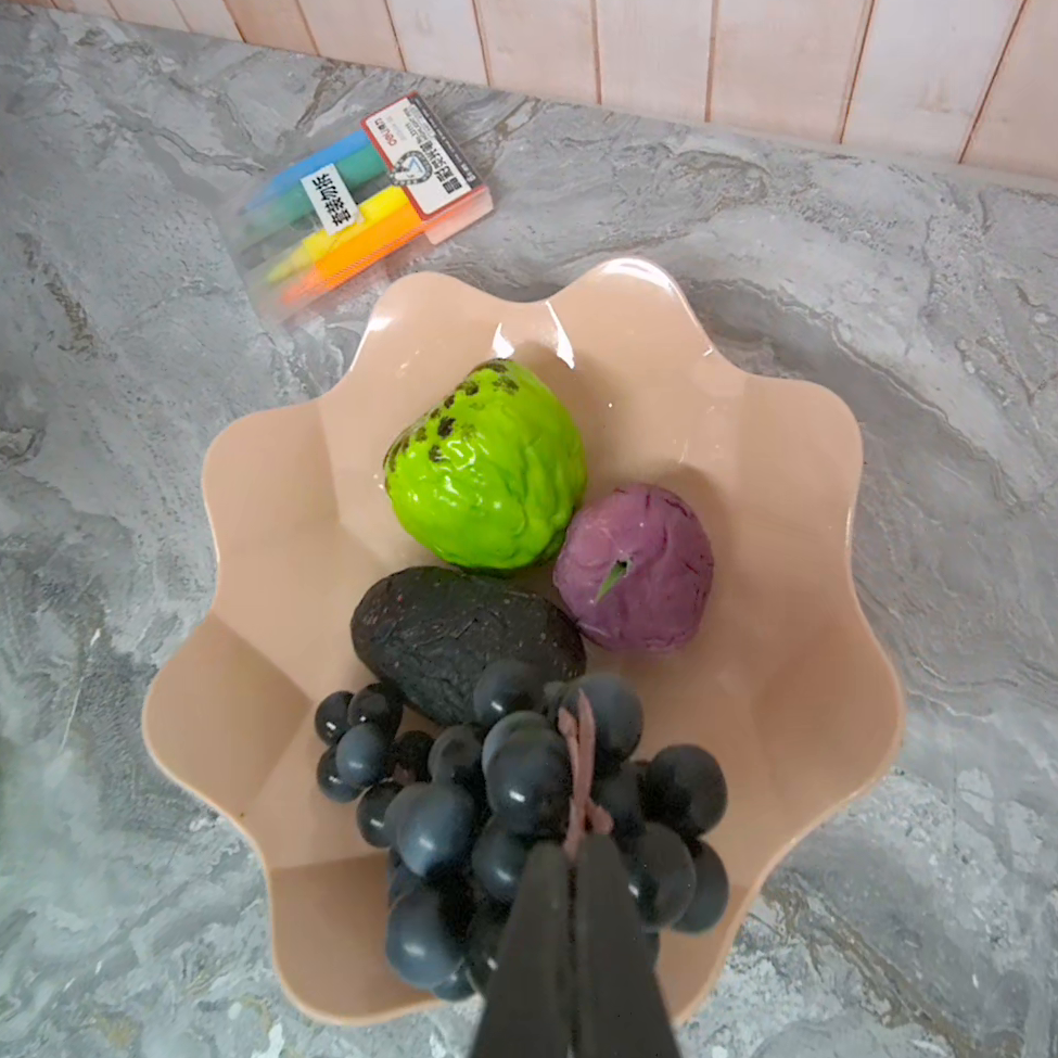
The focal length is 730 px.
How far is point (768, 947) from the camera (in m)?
0.25
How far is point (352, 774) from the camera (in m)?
0.23
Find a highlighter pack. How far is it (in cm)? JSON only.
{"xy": [383, 195], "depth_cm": 39.5}
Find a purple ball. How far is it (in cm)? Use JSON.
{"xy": [636, 557], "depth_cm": 24.4}
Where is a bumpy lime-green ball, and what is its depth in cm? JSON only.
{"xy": [484, 467], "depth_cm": 25.1}
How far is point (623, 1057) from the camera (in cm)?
6.1
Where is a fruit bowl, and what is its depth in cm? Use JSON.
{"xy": [780, 688], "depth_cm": 24.8}
